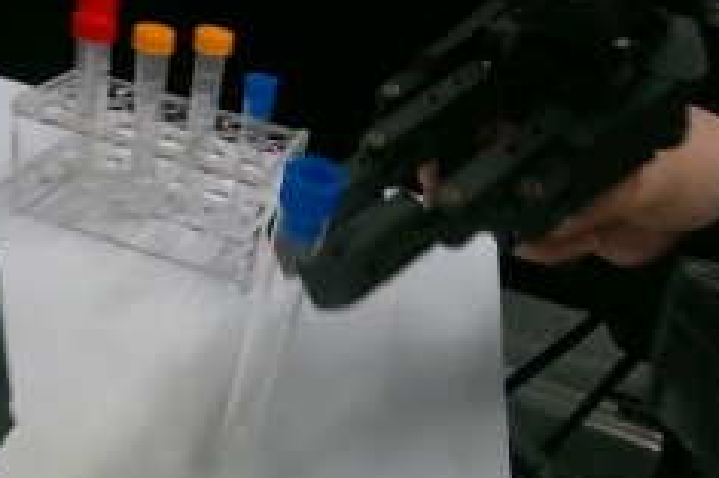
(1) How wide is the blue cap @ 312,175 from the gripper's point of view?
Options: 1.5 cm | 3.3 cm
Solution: 1.5 cm
